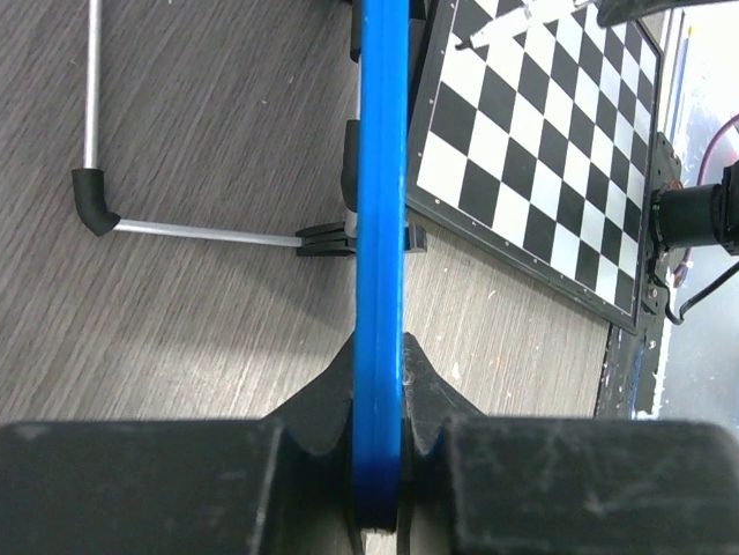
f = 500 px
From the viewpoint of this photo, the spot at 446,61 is 307 mm away.
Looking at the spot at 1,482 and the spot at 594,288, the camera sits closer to the spot at 1,482.
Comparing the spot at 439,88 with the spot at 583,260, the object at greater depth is the spot at 583,260.
